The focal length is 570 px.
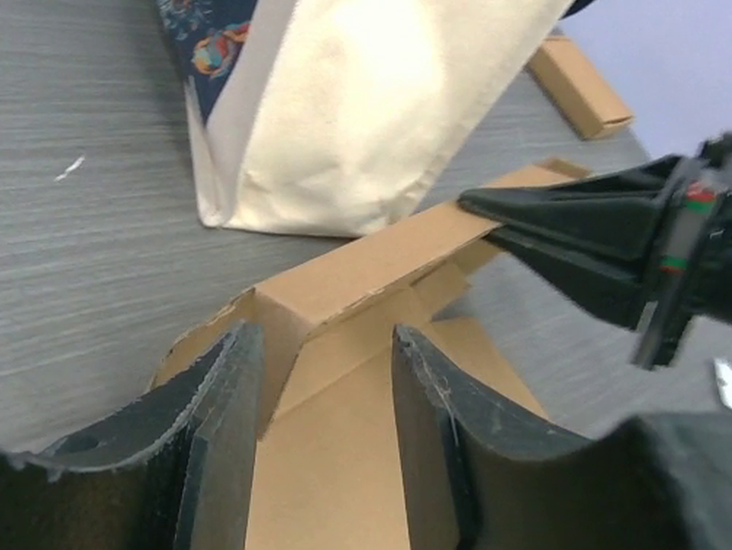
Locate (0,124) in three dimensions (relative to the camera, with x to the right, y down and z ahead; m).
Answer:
(-0.205, -0.084, 0.309)

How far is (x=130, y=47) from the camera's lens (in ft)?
1.261

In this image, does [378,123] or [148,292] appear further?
[378,123]

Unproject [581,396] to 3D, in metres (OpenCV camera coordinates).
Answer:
(0.163, 0.092, 0.442)

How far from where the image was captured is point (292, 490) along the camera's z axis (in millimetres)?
294

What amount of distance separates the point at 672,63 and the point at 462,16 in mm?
554

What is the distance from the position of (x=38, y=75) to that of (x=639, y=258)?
345 mm

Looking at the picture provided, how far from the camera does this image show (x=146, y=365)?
28.7cm

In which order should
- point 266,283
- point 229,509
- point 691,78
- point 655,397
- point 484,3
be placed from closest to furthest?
point 229,509 → point 266,283 → point 484,3 → point 655,397 → point 691,78

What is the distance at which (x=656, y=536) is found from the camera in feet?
0.116

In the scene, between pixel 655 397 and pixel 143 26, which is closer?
pixel 143 26

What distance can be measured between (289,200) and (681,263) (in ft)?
0.709

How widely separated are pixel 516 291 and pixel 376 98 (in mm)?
218

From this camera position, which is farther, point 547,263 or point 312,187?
point 312,187

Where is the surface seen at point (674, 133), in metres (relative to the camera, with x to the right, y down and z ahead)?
(0.389, -0.179, 0.734)

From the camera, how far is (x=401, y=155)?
0.359 meters

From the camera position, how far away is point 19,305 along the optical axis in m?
0.269

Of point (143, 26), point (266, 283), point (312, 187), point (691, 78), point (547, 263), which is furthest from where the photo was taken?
point (691, 78)

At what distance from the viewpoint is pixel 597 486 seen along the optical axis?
0.140 ft

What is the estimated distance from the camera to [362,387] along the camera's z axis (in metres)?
0.346

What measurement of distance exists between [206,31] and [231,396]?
289 mm

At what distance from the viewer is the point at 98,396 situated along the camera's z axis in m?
0.268

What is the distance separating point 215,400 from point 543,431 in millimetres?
51
